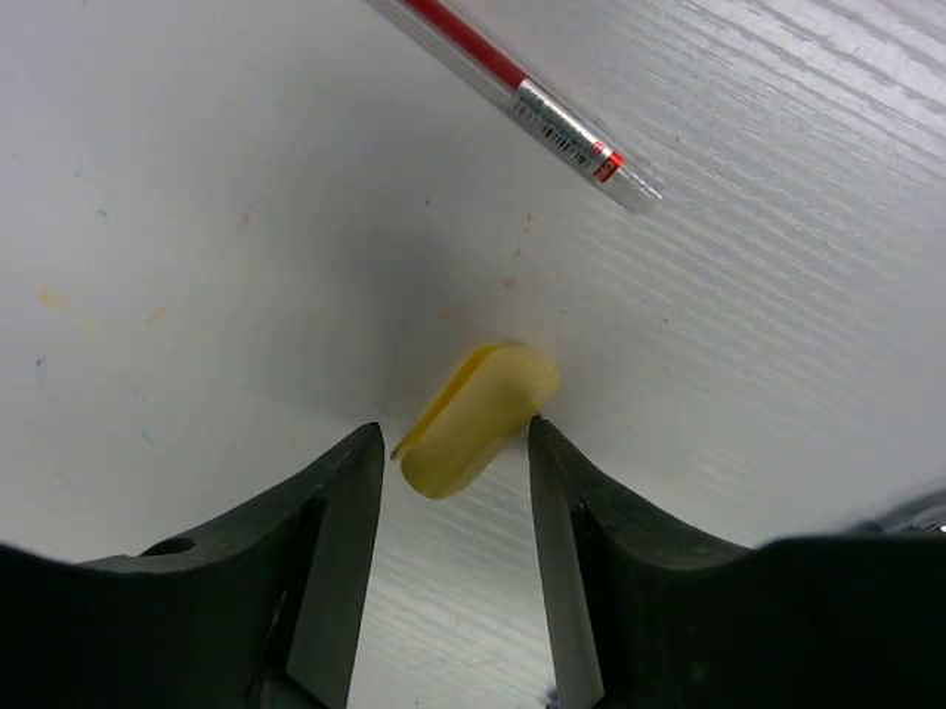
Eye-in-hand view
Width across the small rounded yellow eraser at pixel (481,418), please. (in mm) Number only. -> 21
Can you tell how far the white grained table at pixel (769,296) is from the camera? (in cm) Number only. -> 12.8
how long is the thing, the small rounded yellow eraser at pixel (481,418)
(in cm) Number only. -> 4.7
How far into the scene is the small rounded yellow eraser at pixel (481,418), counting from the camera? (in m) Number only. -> 0.141
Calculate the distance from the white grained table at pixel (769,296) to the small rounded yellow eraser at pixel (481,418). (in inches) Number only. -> 2.8
